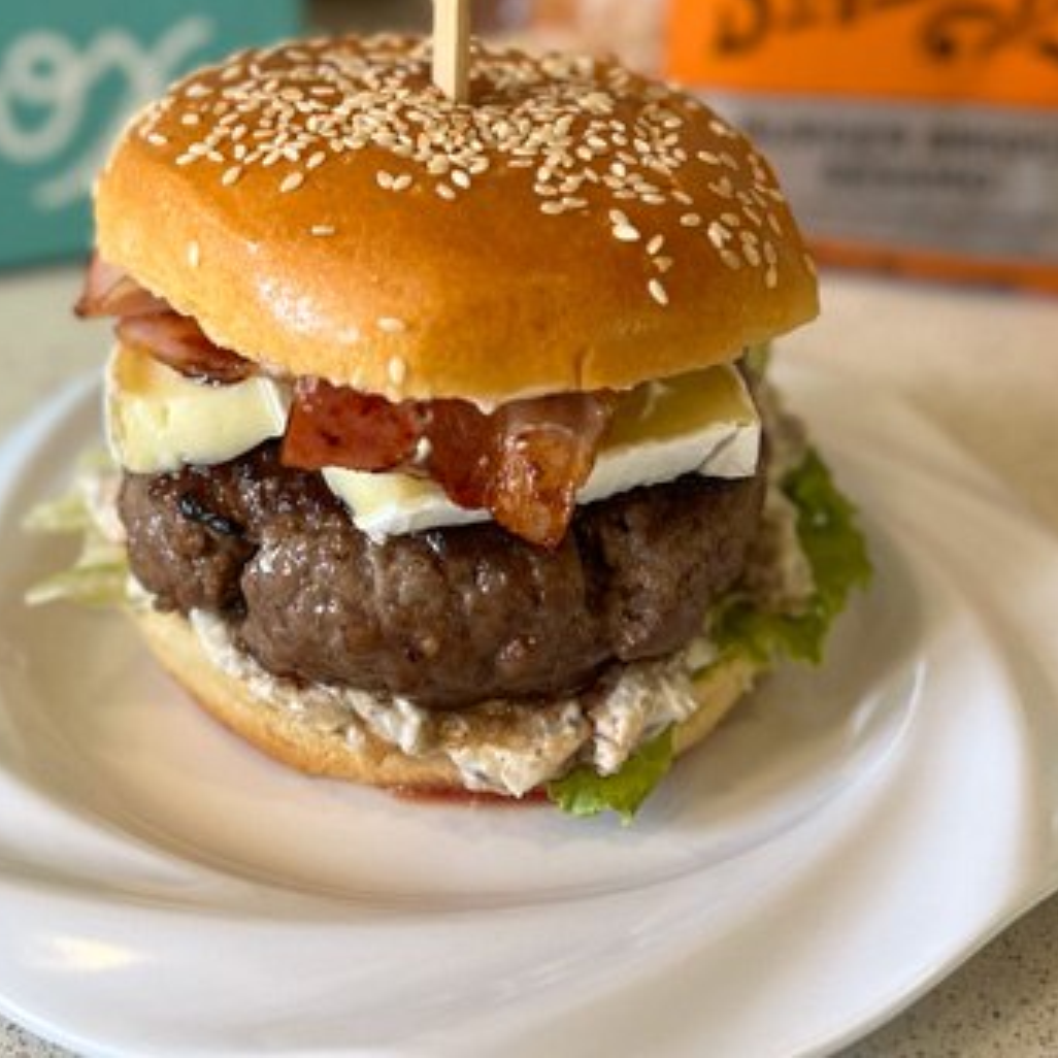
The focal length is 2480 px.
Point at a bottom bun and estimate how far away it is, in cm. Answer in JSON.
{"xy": [360, 737], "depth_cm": 37.1}
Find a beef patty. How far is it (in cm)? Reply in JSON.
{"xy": [434, 580], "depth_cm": 36.0}
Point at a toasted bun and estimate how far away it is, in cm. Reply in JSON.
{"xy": [450, 224], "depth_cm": 35.0}
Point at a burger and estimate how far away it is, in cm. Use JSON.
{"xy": [450, 419], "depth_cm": 36.0}
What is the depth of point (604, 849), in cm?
36.5
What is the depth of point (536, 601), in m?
0.360
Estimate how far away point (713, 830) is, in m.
0.368
